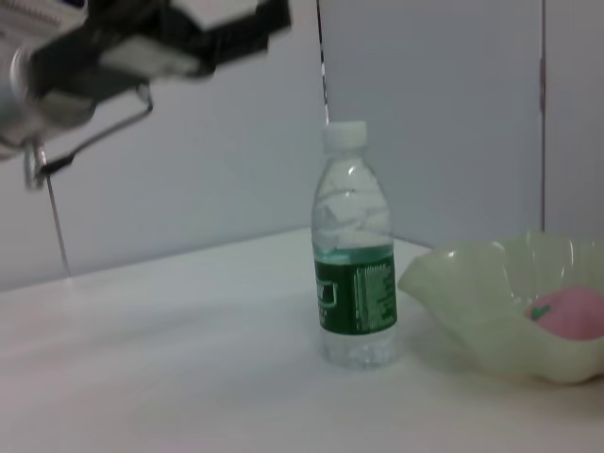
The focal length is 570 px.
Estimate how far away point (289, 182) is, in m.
0.89
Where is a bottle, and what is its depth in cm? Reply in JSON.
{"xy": [353, 244], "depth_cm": 39.9}
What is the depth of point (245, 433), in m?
0.36
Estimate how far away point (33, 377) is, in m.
0.47
